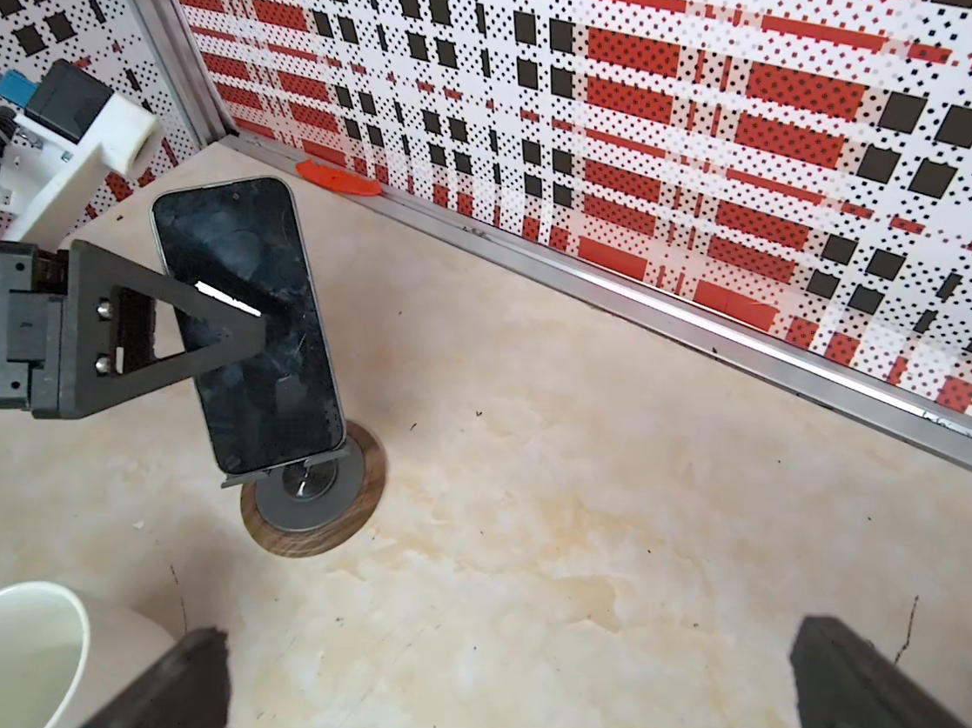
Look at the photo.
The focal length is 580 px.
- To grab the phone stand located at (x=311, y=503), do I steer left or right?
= left
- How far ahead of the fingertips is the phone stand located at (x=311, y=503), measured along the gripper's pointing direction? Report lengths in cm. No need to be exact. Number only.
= 23
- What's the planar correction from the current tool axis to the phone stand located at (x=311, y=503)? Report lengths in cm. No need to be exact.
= left: 13, down: 17
